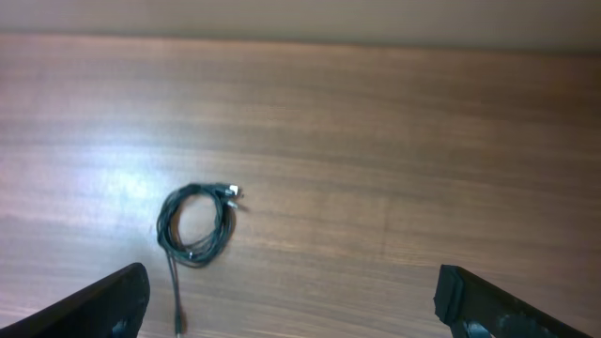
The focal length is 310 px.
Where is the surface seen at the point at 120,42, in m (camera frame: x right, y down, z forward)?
(-0.361, -0.256, 0.616)

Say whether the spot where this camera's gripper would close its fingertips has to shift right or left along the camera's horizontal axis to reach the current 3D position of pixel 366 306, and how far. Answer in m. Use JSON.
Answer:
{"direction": "right", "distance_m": 0.101}

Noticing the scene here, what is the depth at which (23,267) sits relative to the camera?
0.495m

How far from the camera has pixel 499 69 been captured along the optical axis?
0.540m

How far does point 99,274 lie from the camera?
0.482 metres

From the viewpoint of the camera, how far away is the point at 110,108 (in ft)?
1.876

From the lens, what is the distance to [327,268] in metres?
0.460

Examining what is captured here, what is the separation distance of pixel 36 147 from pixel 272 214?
46.3 centimetres

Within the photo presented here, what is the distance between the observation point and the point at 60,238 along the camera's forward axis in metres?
0.504

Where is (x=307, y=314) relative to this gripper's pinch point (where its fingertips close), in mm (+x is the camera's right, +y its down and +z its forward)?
(15, 178, 349)

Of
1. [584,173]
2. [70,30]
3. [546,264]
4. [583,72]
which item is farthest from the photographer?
[70,30]

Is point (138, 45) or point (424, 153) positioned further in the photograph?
point (138, 45)

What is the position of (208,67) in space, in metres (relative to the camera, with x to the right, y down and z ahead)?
(-0.172, -0.194, 0.583)

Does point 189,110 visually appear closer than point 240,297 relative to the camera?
No

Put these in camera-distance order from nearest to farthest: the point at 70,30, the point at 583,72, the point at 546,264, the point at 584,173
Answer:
the point at 546,264 < the point at 584,173 < the point at 583,72 < the point at 70,30

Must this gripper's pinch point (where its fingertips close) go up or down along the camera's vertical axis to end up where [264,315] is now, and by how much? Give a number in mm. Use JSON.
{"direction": "down", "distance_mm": 183}

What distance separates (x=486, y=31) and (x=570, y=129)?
0.699 ft

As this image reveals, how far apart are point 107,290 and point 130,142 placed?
1.780 feet

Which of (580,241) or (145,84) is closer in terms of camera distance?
(580,241)

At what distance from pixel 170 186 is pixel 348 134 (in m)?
0.316

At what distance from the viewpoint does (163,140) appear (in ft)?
1.783

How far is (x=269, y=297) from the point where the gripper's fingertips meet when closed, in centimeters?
39.5

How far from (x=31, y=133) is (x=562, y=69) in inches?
38.39

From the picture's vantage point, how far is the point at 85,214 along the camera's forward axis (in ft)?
1.684

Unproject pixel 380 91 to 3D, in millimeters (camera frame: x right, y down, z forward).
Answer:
(148, -137, 542)

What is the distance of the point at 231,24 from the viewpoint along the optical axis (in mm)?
572

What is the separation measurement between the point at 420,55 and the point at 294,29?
0.780 ft
